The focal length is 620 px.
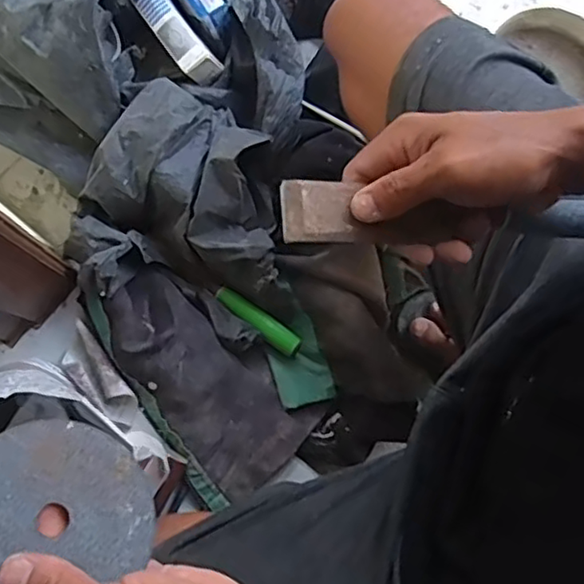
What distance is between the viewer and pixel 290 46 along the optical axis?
72.0 cm

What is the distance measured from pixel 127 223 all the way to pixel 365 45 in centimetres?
32.2

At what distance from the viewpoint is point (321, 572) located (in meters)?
0.49

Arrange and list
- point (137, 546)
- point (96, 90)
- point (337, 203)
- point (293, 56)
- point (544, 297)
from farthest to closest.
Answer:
point (293, 56) → point (96, 90) → point (544, 297) → point (337, 203) → point (137, 546)

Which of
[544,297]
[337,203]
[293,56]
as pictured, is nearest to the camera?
[337,203]

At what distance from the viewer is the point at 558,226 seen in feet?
1.38

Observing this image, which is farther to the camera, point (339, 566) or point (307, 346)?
point (307, 346)

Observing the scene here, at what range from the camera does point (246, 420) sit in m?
0.68

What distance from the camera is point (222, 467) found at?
66.8 centimetres

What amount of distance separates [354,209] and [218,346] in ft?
1.14

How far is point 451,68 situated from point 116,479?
16.24 inches

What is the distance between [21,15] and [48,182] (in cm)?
21.6

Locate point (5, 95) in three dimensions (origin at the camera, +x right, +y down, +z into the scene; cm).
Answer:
(-32.3, -22.2, 65.9)

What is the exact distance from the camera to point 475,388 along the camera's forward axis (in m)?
0.49

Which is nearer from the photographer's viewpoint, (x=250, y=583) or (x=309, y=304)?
(x=250, y=583)

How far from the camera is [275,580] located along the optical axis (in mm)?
492

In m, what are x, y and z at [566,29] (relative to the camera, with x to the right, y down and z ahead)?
(0.345, -0.331, 0.791)

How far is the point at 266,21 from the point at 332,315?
349mm

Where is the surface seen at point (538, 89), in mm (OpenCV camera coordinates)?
(205, -170, 527)

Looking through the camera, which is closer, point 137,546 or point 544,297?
point 137,546

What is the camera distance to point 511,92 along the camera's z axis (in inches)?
20.33

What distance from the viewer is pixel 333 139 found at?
725mm

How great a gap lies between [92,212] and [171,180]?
106 mm
